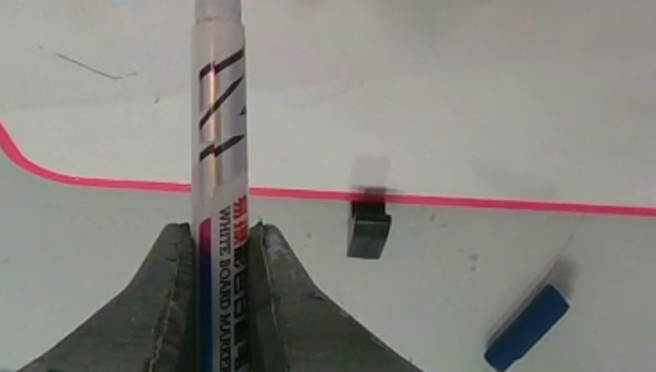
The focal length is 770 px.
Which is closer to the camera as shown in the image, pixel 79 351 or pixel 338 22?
pixel 79 351

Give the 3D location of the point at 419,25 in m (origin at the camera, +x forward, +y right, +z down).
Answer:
(0.195, 0.022, -0.040)

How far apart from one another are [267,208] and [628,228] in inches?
5.68

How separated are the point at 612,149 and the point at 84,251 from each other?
0.679 feet

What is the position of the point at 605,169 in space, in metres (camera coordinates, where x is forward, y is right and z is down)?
(0.269, 0.091, -0.006)

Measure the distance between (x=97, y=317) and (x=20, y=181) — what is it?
0.239m

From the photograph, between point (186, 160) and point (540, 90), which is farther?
point (186, 160)

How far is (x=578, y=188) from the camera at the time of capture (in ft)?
0.938

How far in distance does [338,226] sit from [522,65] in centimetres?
12.6

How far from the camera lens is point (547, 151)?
0.849 feet

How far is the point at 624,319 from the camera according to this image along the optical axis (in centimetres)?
33.8

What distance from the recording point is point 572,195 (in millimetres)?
291

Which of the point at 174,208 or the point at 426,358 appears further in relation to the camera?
the point at 426,358

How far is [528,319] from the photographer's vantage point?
0.332 meters

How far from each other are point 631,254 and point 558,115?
0.117 meters

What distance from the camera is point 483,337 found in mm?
339

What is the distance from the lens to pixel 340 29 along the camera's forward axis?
19.7cm

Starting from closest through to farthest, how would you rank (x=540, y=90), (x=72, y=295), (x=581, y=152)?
(x=540, y=90)
(x=581, y=152)
(x=72, y=295)

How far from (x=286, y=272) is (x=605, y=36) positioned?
0.123 metres

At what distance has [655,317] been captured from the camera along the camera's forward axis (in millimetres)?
338

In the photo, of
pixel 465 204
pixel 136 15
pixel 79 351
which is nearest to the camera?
pixel 79 351

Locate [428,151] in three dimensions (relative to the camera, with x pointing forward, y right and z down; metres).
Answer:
(0.261, 0.032, -0.012)

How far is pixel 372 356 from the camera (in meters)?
0.085
